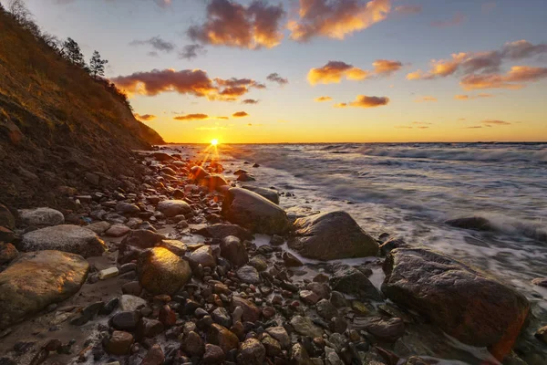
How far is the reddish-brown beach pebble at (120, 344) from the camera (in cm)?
189.8
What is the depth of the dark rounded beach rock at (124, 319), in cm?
211.7
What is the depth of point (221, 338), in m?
2.113
